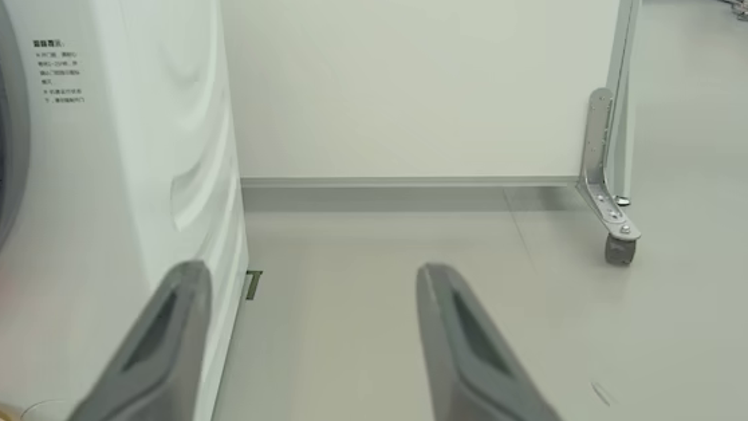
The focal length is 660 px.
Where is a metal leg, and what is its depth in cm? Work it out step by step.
Position in the image: (601, 109)
Edges: (590, 102), (618, 264)
Size in pixels = √((618 − 590)² + (264 − 102)²) = 164 px
Real size ≈ 26.4 cm
Depth = focal length × real size ÷ size in pixels = 660 × 26.4 ÷ 164 = 106.2 cm
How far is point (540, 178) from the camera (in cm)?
110.8
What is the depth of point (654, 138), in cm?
142.4
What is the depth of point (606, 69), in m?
1.007
